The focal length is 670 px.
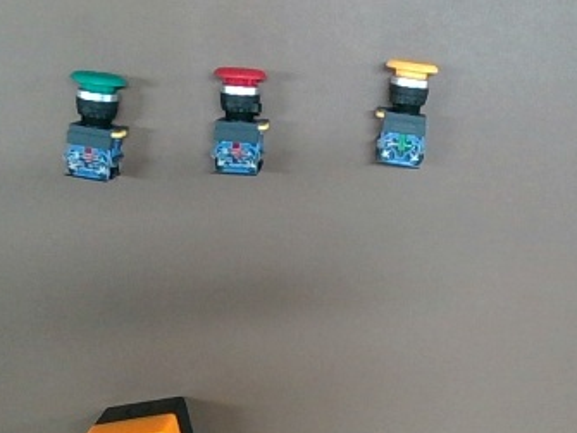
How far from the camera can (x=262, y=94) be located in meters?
0.528

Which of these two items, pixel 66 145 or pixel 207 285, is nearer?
pixel 66 145

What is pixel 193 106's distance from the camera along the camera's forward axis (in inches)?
21.10

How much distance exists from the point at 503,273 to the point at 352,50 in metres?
0.217

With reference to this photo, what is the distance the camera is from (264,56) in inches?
20.56

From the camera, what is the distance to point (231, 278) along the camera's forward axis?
56.1cm

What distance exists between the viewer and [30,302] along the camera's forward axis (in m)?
0.582

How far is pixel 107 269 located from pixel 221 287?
0.308 feet

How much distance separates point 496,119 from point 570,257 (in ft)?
0.431

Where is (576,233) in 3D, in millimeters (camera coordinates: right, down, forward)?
(236, 14, 523)

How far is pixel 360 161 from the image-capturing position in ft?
1.739

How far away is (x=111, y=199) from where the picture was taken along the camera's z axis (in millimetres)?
558

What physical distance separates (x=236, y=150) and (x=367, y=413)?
9.94 inches

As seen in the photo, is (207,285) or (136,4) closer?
(136,4)

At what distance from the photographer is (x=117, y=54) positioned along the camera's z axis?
1.752 feet

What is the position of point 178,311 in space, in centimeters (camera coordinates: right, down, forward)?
(-9.1, 8.0, 57.1)

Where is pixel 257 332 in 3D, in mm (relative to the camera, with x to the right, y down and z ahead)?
(-25, 98, 568)

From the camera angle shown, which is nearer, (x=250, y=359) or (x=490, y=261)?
(x=490, y=261)

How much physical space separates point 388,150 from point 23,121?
0.937 feet

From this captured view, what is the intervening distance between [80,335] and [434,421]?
12.31 inches

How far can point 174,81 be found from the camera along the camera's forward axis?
1.750 feet
